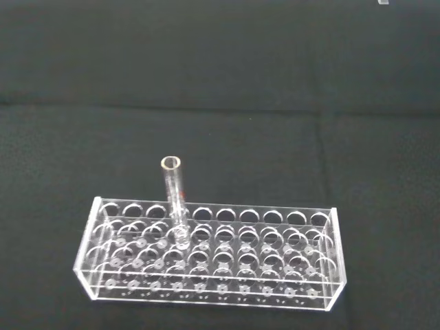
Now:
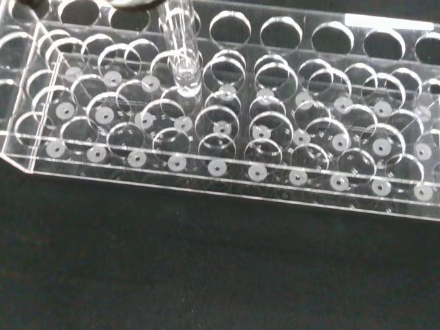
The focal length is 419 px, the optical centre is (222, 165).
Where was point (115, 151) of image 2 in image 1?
[143, 282]
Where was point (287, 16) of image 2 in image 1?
[229, 208]
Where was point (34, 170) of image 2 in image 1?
[97, 297]
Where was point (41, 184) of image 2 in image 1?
[101, 305]
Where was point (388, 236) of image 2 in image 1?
[297, 321]
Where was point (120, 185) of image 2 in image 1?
[146, 302]
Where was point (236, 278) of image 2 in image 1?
out of view
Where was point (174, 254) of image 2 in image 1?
out of view
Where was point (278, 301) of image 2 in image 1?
out of view
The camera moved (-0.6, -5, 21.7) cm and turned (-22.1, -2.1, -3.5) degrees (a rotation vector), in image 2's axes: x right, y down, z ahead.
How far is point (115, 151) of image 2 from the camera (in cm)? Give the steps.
In image 1: (143, 282)
Lens distortion: small
Corrected for the turn = (143, 282) rotated by (22.1, 2.1, 3.5) degrees = (159, 113)
Parallax in x = 159 - 115 = 44 px
Pixels from centre = 159 - 222 = -63 px
Depth = (focal length * move right - pixels from centre * move ahead) / parallax = (419 * (-0.6) - (-63) * 21.7) / 44 = (-251.4 - (-1367.1)) / 44 = 1115.7 / 44 = 25.4 cm
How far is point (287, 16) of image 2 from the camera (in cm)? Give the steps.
In image 1: (229, 208)
Lens distortion: small
Corrected for the turn = (229, 208) rotated by (22.1, 2.1, 3.5) degrees = (247, 44)
Parallax in x = 247 - 287 = -40 px
Pixels from centre = 247 - 222 = 25 px
Depth = (focal length * move right - pixels from centre * move ahead) / parallax = (419 * (-0.6) - 25 * 21.7) / (-40) = (-251.4 - 542.5) / (-40) = -793.9 / (-40) = 19.8 cm
